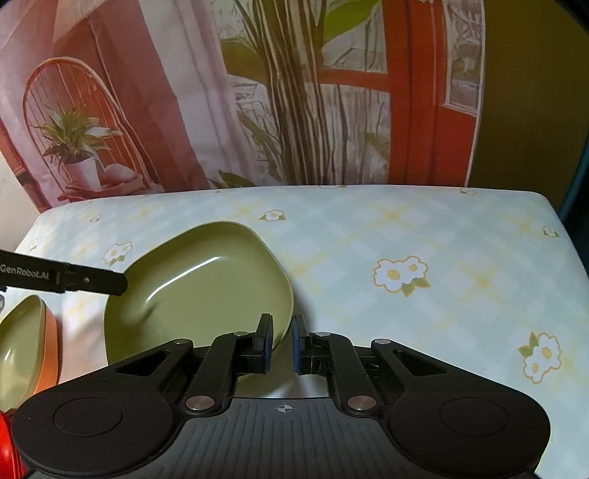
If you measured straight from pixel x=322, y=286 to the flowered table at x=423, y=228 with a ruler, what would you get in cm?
Around 11.7 cm.
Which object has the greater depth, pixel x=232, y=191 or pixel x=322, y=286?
Pixel x=232, y=191.
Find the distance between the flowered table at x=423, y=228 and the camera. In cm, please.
Around 23.7 cm.
